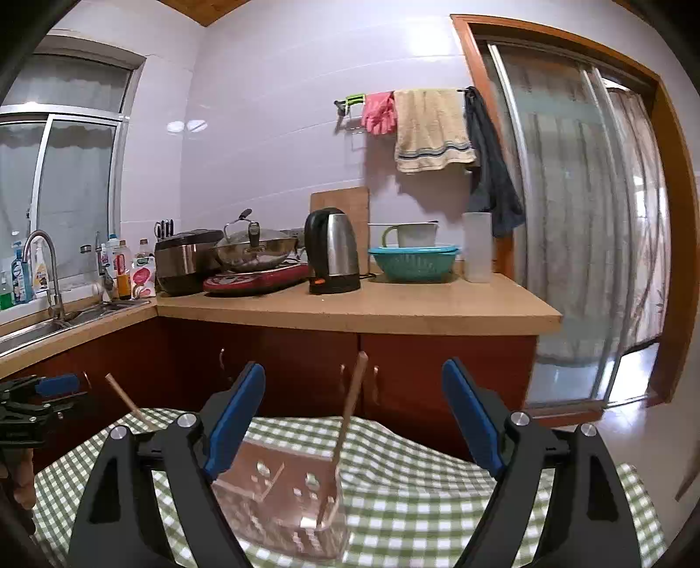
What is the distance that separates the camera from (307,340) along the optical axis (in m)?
0.582

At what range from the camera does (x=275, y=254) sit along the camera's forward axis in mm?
864

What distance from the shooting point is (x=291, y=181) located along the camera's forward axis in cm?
111.0

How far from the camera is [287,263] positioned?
0.994 metres

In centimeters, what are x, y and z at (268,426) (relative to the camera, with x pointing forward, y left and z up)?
(47.4, 16.7, -26.3)

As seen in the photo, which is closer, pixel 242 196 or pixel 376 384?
pixel 376 384

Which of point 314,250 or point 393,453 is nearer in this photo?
point 393,453

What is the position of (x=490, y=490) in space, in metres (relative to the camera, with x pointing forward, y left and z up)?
(0.265, -0.194, -0.275)

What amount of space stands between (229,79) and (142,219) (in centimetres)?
97.4

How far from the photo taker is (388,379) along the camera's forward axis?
1.781ft

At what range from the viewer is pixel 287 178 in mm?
1114

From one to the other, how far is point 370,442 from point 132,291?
3.654 ft

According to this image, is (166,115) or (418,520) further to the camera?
(166,115)

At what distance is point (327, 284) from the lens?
705 mm

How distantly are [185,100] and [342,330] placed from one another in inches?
75.42

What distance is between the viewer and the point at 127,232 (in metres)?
1.031

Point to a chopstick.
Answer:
(345, 419)

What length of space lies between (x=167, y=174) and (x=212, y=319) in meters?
1.243
